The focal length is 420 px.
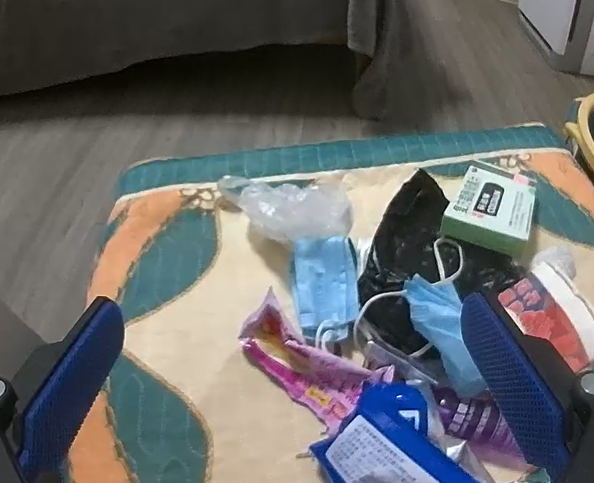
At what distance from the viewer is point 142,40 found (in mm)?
840

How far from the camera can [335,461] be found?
0.224 meters

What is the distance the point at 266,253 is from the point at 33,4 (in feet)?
3.091

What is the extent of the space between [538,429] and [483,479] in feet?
0.729

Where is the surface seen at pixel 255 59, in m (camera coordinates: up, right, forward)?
(0.488, -0.113, 1.062)

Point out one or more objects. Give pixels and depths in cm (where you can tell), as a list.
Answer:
- black plastic bag [404,249]: 31.8 cm
- crushed red-and-white paper cup [562,311]: 24.1 cm
- pink wrapper [294,359]: 30.2 cm
- patterned cushion [171,276]: 36.5 cm
- green medicine box [490,211]: 31.6 cm
- clear plastic bag [287,208]

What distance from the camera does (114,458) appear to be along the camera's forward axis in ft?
0.862

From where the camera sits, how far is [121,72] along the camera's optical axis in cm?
107.7

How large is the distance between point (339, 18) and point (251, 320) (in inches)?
26.26

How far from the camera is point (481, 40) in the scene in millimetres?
1096

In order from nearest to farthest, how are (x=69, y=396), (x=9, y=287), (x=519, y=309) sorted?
(x=69, y=396), (x=519, y=309), (x=9, y=287)

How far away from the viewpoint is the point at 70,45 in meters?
0.861

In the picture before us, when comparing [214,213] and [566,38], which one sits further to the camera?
[566,38]

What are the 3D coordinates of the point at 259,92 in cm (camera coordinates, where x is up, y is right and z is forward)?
(35.0, -8.9, 95.5)

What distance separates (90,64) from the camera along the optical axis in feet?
2.963

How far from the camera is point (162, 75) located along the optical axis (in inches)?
41.12

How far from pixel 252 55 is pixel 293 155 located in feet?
2.522

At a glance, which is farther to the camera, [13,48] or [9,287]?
[13,48]
